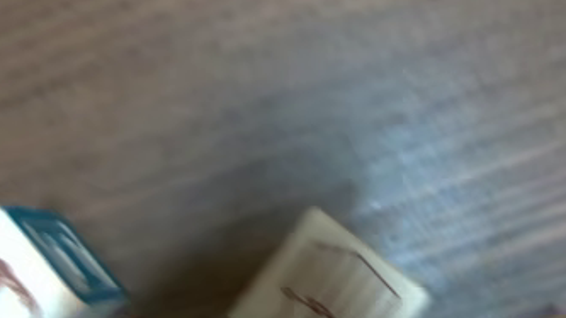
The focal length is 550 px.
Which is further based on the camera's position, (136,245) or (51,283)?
(136,245)

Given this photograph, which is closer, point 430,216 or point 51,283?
point 51,283

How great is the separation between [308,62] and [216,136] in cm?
3.3

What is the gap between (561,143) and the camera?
14.4cm

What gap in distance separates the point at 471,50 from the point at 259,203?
0.071 meters

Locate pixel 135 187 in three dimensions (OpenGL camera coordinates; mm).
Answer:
(-40, -8, -151)

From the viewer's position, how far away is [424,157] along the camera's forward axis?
14.6 cm

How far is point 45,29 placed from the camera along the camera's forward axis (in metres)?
0.161

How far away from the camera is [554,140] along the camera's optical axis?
0.474 ft

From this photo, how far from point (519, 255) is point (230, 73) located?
0.091m

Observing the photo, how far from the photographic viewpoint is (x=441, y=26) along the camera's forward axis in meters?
0.152

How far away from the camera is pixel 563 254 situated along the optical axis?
139 mm

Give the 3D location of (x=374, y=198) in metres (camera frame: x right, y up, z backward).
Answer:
(0.024, -0.010, -0.145)

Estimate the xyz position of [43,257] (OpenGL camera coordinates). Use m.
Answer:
(-0.051, -0.021, -0.119)

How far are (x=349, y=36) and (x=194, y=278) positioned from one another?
7.8cm

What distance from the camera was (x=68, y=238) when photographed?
0.140 metres

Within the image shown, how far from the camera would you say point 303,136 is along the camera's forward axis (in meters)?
0.150

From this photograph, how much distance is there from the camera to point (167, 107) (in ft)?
0.505

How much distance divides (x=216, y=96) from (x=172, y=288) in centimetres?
5.3

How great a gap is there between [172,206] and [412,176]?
0.064 meters
